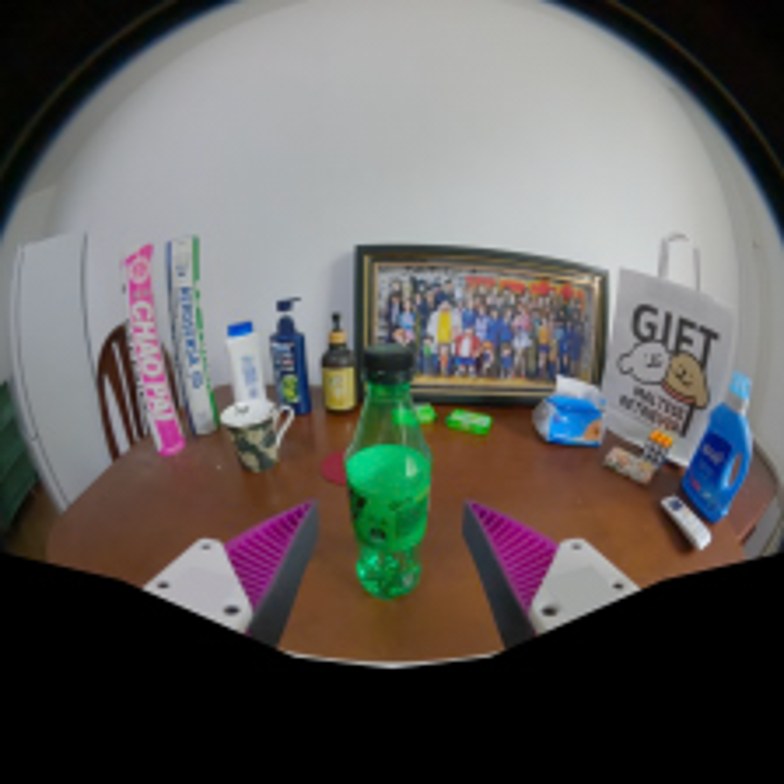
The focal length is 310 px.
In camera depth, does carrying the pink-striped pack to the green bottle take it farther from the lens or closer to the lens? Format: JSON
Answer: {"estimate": "closer"}
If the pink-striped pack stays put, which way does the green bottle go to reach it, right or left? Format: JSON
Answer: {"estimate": "left"}
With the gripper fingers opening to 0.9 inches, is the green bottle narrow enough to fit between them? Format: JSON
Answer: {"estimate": false}
